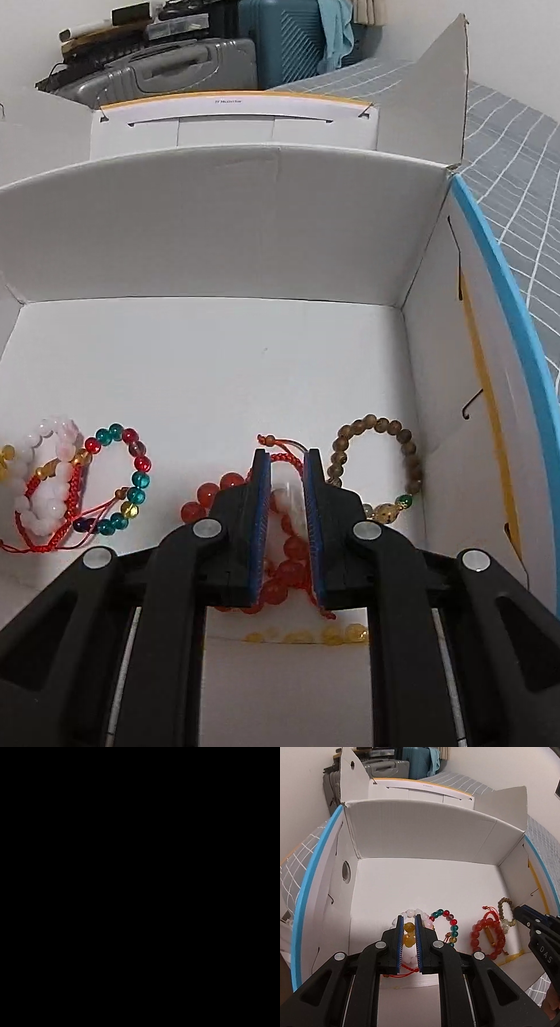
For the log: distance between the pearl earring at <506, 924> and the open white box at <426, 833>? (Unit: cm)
around 22.9 centimetres
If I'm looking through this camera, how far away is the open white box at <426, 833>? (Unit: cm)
around 20.1 centimetres
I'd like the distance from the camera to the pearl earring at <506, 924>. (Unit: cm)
around 21.7 centimetres
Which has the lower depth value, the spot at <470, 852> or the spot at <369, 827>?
the spot at <369, 827>
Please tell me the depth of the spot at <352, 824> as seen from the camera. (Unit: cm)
around 16.0 centimetres
